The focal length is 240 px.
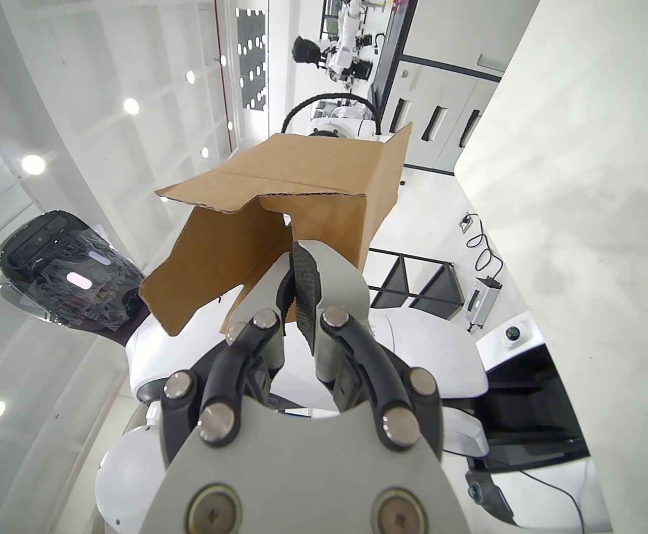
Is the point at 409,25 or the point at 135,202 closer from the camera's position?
the point at 409,25

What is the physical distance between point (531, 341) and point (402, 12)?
3.515 ft

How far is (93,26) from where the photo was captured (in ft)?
9.78

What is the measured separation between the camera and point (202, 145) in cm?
534.1

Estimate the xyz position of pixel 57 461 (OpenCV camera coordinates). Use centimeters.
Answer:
(-407.8, 324.9, 342.7)

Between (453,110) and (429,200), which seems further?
(429,200)

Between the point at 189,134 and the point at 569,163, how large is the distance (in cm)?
595.5

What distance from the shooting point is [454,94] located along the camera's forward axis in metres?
0.78

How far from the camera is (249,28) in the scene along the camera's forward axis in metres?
4.83

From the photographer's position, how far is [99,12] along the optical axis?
9.779 feet

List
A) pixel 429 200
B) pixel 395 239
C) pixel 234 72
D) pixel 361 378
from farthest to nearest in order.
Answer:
pixel 234 72, pixel 395 239, pixel 429 200, pixel 361 378

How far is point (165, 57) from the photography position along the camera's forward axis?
4.03 metres

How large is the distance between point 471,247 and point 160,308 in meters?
1.88

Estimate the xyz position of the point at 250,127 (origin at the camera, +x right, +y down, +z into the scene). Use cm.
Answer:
(-164.8, -347.2, 634.1)

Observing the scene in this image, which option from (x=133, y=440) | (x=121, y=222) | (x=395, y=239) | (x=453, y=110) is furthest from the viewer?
(x=121, y=222)

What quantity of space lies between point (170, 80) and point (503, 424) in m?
6.07

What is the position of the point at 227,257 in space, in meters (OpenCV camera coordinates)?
(-0.053, -0.001, 0.148)

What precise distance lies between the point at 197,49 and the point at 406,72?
5673 millimetres

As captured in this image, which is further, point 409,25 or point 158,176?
point 158,176

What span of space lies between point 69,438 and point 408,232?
19.945 feet

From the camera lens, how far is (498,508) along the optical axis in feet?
2.20

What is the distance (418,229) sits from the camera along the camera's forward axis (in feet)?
7.96

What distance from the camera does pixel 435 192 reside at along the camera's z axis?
2.20m
